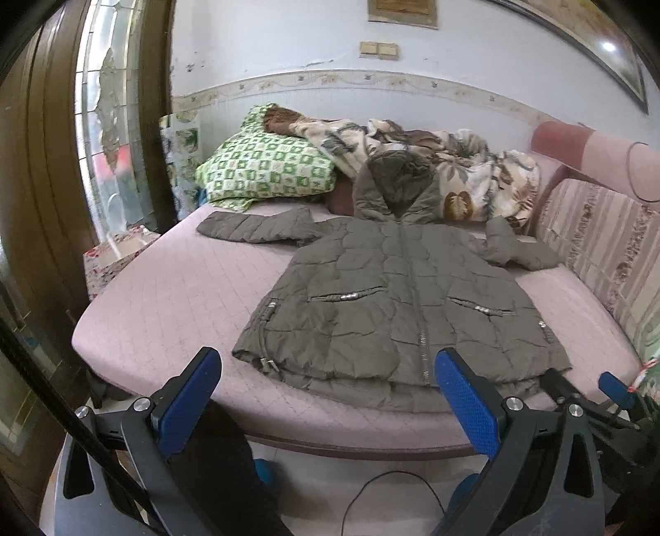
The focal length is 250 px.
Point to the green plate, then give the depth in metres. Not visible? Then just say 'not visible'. not visible
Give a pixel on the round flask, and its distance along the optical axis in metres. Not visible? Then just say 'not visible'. not visible
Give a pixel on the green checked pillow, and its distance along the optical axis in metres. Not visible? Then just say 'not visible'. (264, 169), 0.80 m
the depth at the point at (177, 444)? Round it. ~0.06 m
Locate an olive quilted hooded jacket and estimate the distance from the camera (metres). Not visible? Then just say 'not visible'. (395, 300), 0.42 m
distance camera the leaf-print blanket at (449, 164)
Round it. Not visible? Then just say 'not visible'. ~0.81 m
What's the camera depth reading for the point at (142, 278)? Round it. ~0.53 m
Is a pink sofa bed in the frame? yes
